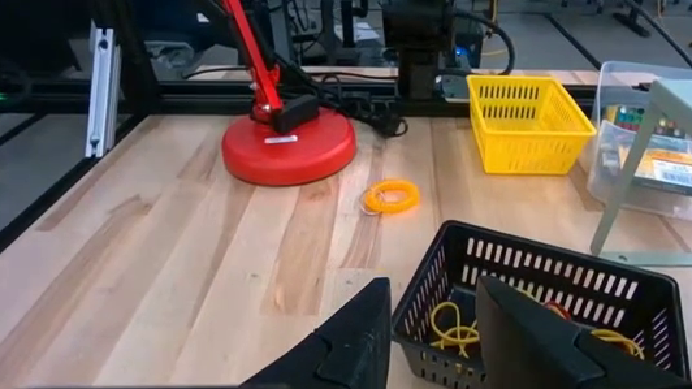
Prompt: Looking at this frame, how far are the fingertips from the black basket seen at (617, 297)?
Response: Roughly 21.7 centimeters

